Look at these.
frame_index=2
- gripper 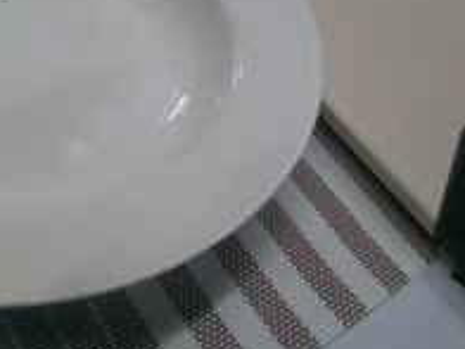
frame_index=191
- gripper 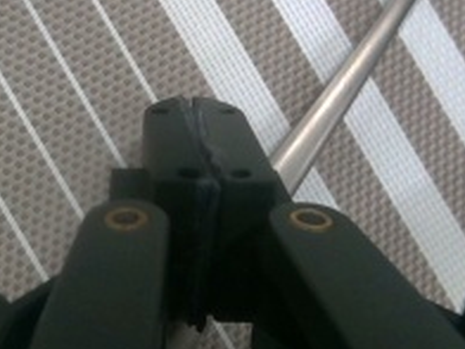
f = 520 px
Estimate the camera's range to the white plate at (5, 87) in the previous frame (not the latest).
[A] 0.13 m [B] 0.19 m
[B]

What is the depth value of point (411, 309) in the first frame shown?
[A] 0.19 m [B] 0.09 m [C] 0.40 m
[A]

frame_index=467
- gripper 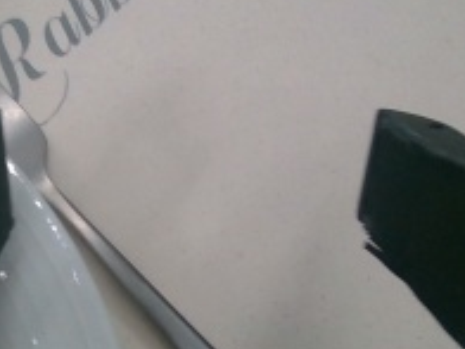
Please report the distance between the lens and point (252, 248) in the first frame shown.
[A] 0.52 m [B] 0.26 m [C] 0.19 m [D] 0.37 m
[C]

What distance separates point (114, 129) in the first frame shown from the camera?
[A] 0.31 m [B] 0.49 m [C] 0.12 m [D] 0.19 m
[D]

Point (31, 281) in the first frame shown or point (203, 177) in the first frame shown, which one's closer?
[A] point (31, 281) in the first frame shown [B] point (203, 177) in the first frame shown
[A]

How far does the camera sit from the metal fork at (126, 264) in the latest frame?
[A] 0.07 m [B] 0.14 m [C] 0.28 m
[B]

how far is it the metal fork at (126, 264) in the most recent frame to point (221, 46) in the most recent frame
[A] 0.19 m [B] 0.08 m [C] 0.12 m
[B]

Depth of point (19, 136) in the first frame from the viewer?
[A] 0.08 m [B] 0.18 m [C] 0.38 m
[B]

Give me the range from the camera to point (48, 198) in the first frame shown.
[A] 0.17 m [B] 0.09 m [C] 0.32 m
[A]

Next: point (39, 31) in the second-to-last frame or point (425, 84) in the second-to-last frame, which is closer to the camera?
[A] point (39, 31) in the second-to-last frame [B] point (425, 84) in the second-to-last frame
[A]

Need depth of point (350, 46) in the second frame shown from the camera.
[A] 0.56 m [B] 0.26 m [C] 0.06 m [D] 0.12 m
[D]

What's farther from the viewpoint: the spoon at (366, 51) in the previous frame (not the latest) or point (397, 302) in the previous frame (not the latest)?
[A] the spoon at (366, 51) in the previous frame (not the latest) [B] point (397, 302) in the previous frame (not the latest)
[A]

